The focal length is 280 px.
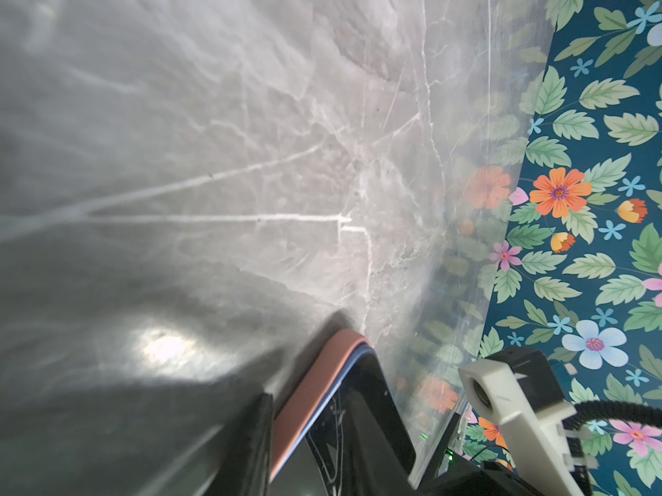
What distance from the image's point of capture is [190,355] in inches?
2.66

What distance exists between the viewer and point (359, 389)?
0.117 meters

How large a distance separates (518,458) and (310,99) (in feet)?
0.801

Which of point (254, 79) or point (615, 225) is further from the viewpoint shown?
point (615, 225)

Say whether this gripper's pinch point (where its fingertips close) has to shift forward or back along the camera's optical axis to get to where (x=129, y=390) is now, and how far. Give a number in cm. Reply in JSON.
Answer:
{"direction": "back", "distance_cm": 3.6}

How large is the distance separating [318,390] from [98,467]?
0.212ft

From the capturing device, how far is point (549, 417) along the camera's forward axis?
172 mm

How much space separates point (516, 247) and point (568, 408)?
0.522m

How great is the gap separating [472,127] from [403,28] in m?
0.138

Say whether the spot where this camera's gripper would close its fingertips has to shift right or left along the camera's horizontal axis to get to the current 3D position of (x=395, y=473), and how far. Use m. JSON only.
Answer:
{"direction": "right", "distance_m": 0.022}

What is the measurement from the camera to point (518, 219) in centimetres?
61.3

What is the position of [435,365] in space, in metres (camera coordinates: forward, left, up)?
(0.304, -0.110, -0.119)

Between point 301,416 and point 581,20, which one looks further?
point 581,20

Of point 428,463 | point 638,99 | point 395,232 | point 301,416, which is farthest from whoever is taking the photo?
point 638,99

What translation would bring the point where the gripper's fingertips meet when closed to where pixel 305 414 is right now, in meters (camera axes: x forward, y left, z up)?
(0.003, 0.001, -0.003)

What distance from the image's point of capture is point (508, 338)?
647 millimetres

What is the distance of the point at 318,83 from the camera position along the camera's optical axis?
0.279 ft

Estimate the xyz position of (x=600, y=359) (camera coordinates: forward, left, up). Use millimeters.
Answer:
(562, -509, -199)

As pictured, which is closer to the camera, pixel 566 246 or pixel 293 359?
pixel 293 359

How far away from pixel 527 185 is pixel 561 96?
6.16 inches

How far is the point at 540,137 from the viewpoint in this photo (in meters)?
0.578

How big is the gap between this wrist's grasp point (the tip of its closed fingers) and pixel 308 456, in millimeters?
17

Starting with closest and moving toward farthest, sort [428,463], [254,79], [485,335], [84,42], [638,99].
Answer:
1. [84,42]
2. [254,79]
3. [428,463]
4. [638,99]
5. [485,335]

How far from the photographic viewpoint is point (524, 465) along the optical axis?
19.0 centimetres

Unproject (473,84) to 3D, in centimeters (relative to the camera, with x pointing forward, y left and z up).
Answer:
(20.9, -10.2, 11.1)

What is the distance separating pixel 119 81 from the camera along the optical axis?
0.152 ft
